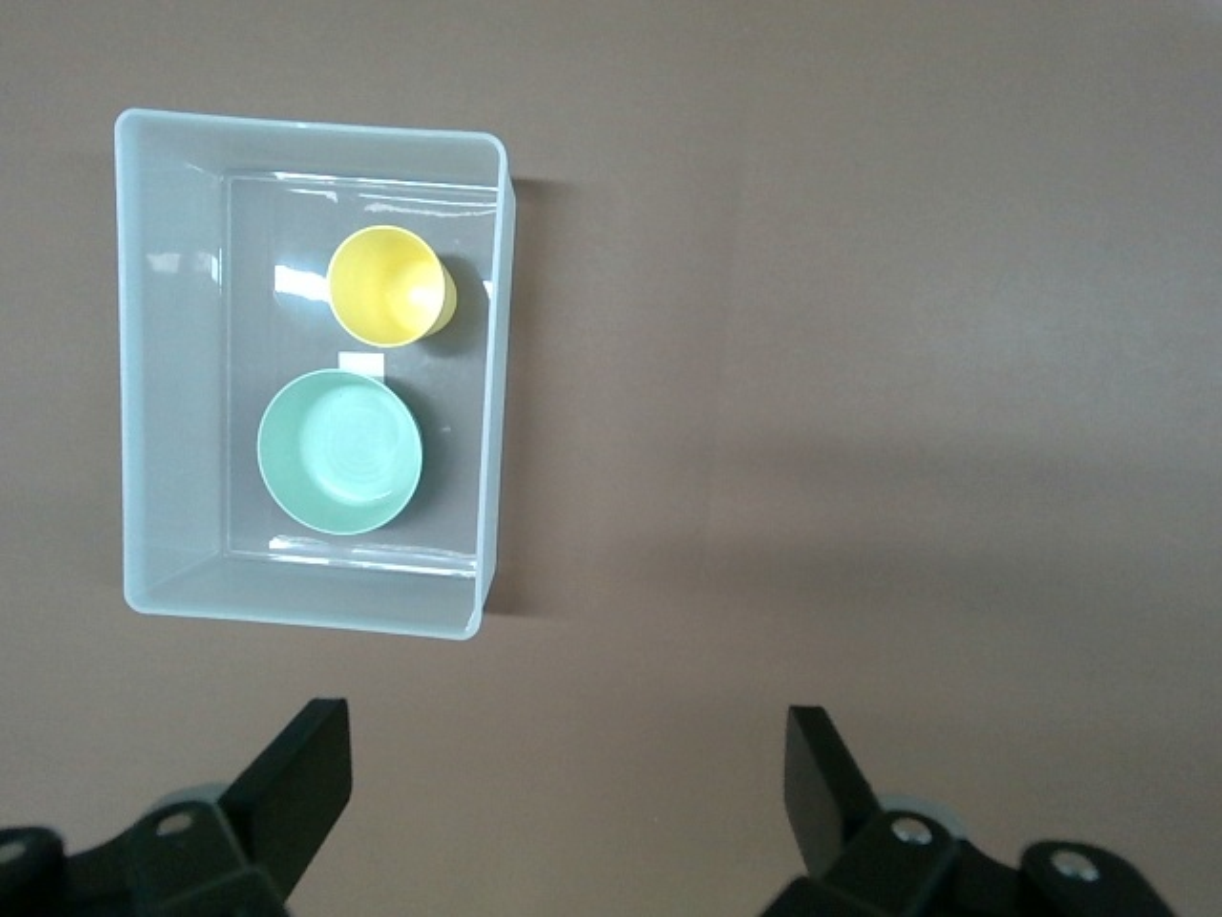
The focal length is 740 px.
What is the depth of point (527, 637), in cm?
59.3
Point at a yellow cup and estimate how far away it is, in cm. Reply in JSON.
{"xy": [392, 287], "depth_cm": 55.2}
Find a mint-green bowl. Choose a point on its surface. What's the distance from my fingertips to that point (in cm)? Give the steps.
Where the fingertips would meet: at (570, 746), depth ≈ 16.4 cm
Mint-green bowl: at (340, 453), depth ≈ 57.5 cm
Ahead = object depth - fingertip depth = 57.5 - 16.4 = 41.1 cm
Right of the fingertips ≈ -20.5 cm
Down from the fingertips ≈ -7.2 cm
Total distance = √(ahead² + right² + down²) = √(41.1² + (-20.5)² + (-7.2)²) = 46.5 cm
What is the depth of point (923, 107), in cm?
53.1
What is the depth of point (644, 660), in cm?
59.3
